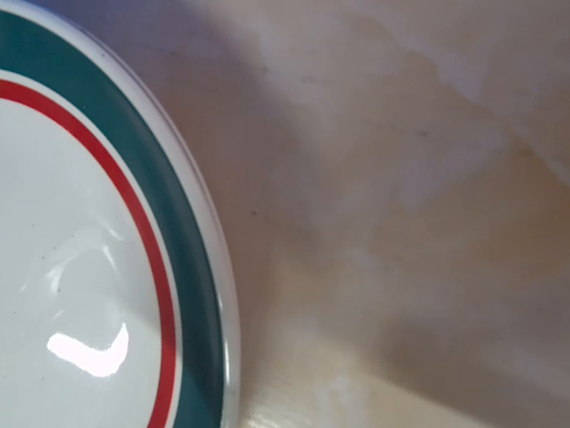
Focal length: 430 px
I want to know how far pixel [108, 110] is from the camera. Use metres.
0.103 m.

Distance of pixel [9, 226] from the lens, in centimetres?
12.4 cm.

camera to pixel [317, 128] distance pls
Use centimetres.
11.6 cm.

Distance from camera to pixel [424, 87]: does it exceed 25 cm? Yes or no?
No.

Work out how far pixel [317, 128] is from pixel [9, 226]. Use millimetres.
99 mm.

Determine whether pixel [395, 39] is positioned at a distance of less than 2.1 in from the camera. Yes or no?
No.

